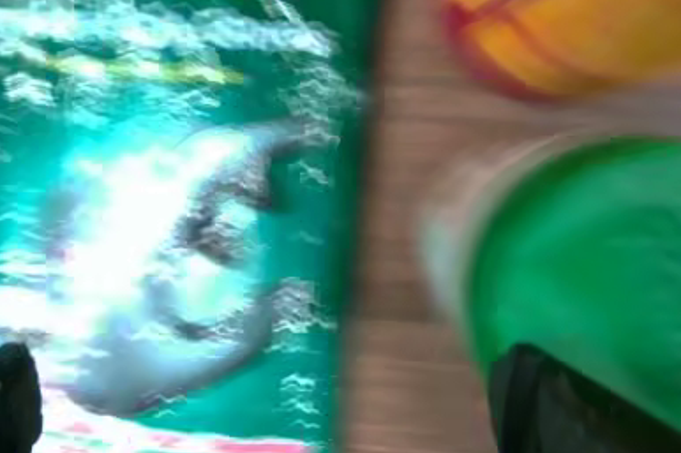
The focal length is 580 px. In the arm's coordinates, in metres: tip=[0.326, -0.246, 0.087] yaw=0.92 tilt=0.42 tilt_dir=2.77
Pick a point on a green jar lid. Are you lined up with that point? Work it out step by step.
Green jar lid: at (653, 267)
Going straight down, the gripper lands at: (302, 269)
Error right in the picture ≈ 0.064 m
Error up in the picture ≈ 0.018 m
Picture right, in the arm's axes = (cos(yaw), sin(yaw)) = (cos(0.92), sin(0.92)) = (0.606, 0.796)
Picture up, in the arm's axes = (-sin(yaw), cos(yaw)) = (-0.796, 0.606)
Move = error right × picture right + error up × picture up = 0.064 × (0.606, 0.796) + 0.018 × (-0.796, 0.606) = (0.024, 0.062) m
Goal = tip + move = (0.326, -0.246) + (0.024, 0.062) = (0.350, -0.184) m
Distance to move = √(0.024² + 0.062²) = 0.066 m
Lined up (within 0.02 m)? 0.066 ≥ 0.02, so no
